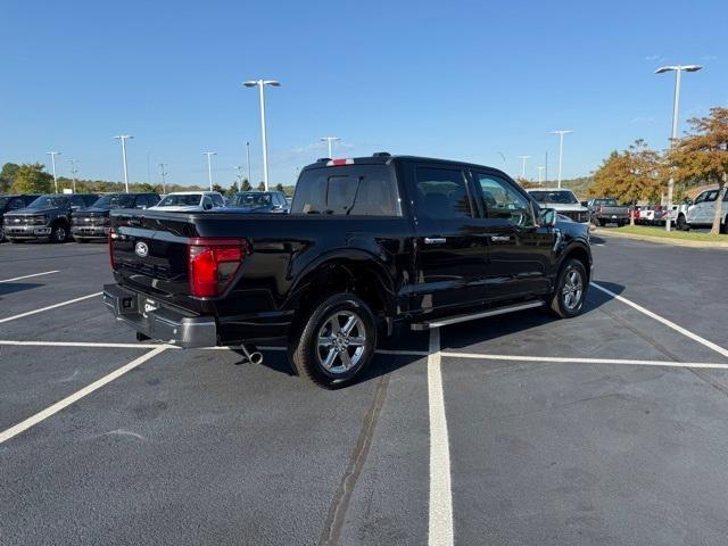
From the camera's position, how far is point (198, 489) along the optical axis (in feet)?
10.2

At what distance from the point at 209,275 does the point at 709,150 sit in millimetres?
22375

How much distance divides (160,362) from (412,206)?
2.92 meters

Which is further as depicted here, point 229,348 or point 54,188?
point 54,188

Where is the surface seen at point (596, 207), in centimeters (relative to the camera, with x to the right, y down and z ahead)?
(1482, -417, 3462)

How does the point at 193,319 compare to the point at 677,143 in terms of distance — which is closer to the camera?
the point at 193,319

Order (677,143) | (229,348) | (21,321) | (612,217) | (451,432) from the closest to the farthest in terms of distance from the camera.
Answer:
(451,432) → (229,348) → (21,321) → (677,143) → (612,217)

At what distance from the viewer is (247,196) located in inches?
824

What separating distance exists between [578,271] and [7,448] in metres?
6.67

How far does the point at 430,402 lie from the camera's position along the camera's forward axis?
14.4ft

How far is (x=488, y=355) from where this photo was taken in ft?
18.6

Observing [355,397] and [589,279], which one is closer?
[355,397]

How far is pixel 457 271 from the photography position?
18.2 feet

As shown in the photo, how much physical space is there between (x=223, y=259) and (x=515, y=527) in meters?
2.50

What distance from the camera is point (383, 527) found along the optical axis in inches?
108

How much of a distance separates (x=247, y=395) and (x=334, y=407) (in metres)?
0.80

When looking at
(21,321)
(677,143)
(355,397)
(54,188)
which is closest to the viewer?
(355,397)

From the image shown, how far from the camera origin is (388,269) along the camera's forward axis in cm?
489

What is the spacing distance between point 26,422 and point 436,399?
3.10 m

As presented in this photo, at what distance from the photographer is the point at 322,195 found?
19.3ft

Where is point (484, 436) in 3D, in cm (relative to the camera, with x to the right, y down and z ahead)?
(83, 113, 378)

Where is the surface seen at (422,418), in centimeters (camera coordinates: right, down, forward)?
(44, 109, 409)

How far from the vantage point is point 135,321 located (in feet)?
15.0
